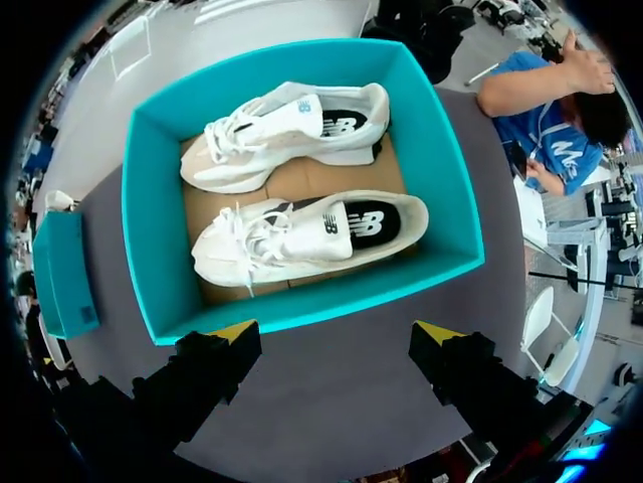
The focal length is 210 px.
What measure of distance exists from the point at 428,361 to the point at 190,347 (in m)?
0.106

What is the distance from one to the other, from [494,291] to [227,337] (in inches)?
18.48

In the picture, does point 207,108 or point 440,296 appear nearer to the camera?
point 207,108

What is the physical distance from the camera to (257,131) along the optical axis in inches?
7.90

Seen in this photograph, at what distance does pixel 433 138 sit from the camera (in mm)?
207

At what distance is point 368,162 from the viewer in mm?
292

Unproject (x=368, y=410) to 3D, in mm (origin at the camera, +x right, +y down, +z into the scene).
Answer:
(62, 320, 324)

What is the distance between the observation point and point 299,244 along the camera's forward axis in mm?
201

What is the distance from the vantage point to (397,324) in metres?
0.322

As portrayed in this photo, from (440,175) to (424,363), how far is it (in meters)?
0.211

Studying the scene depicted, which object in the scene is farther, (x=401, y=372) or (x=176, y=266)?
(x=401, y=372)

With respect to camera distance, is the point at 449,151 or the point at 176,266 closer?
the point at 449,151

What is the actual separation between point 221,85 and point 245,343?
11.46 inches

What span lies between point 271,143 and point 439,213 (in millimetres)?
213

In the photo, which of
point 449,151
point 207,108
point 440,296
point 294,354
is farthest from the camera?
point 440,296

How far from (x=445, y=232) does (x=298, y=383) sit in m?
0.330

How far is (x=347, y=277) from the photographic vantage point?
28.5 cm

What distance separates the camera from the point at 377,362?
0.321 m

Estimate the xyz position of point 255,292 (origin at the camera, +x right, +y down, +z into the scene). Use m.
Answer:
(-0.120, 0.067, 0.293)

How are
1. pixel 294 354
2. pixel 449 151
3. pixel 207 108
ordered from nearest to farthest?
pixel 449 151 < pixel 207 108 < pixel 294 354

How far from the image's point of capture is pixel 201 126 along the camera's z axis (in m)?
0.248

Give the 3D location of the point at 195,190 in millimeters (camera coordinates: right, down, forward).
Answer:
(-223, -89, 272)

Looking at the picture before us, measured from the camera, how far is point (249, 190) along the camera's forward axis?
0.274m
